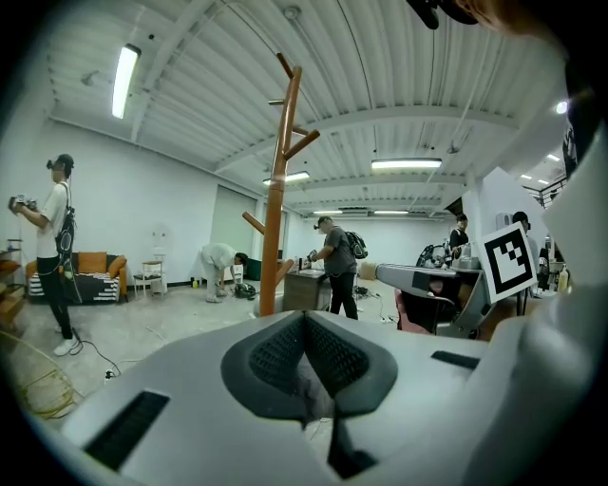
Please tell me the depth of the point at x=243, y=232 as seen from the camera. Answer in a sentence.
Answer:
It's roughly 17.6 feet from the lens.
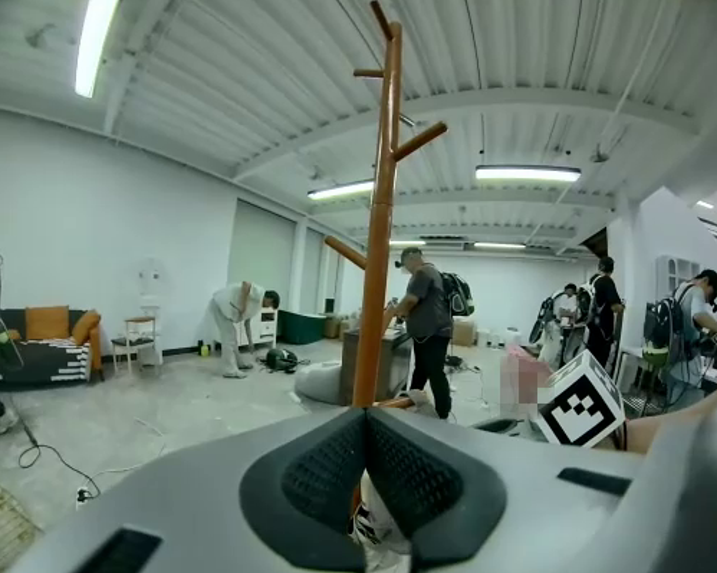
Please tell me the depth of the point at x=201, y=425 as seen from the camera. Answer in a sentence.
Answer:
It's roughly 5.2 feet from the lens.
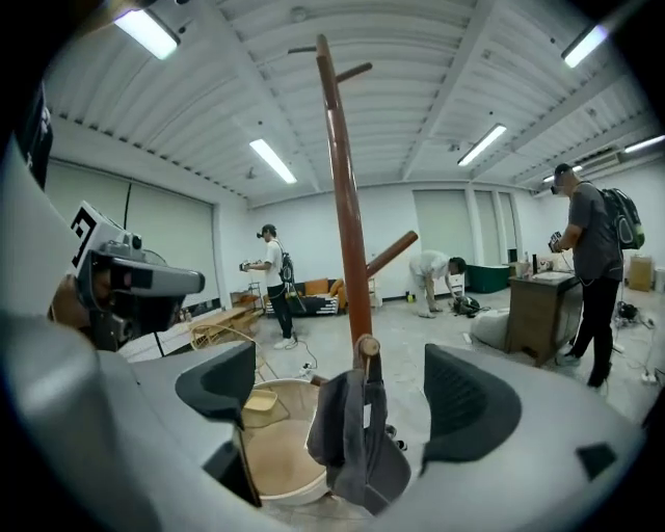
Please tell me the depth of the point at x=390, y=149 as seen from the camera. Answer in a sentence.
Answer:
It's roughly 9.1 feet from the lens.
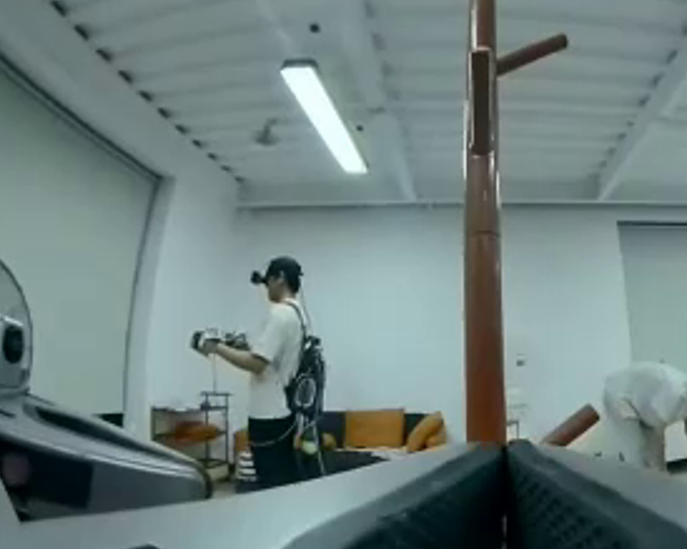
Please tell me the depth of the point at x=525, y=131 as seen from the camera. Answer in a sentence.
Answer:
It's roughly 10.6 feet from the lens.
